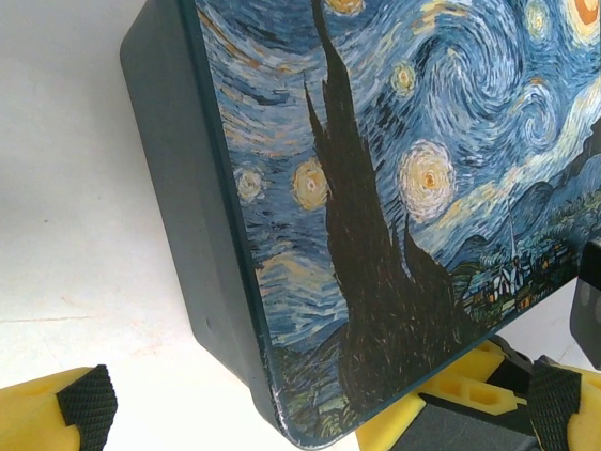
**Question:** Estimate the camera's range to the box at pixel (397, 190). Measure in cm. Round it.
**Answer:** 12 centimeters.

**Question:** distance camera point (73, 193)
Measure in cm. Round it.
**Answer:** 14 centimeters.

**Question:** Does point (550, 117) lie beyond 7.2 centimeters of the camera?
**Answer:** Yep.

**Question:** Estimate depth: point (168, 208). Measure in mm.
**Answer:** 143 millimeters.

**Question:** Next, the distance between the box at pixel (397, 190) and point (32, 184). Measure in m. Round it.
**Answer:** 0.11 meters.

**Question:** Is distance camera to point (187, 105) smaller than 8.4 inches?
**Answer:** Yep.

